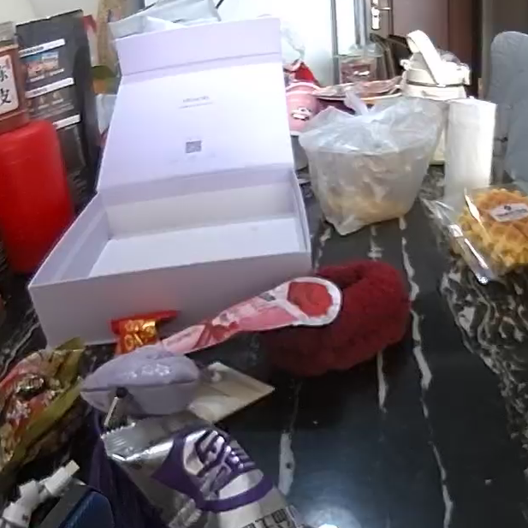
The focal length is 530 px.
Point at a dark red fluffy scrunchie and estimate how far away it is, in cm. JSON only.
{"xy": [376, 307], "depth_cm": 33.6}
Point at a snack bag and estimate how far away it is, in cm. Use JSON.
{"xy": [504, 229], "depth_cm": 41.7}
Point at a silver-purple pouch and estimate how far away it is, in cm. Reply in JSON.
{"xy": [200, 481], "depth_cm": 23.3}
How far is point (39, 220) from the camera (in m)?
0.483
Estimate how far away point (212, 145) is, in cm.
56.0
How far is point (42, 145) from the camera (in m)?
0.459
